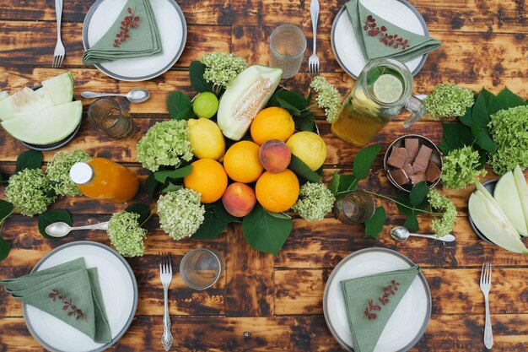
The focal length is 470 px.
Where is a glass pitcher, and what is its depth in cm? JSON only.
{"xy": [377, 101], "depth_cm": 86.2}
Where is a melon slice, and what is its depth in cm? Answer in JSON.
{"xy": [246, 99], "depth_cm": 92.0}
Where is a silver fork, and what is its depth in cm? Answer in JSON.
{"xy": [486, 291], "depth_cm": 101.6}
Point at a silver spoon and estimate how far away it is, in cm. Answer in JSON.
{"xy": [129, 95], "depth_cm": 103.0}
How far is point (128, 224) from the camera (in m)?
0.90
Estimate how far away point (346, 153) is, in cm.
104.8
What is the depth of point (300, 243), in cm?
101.9
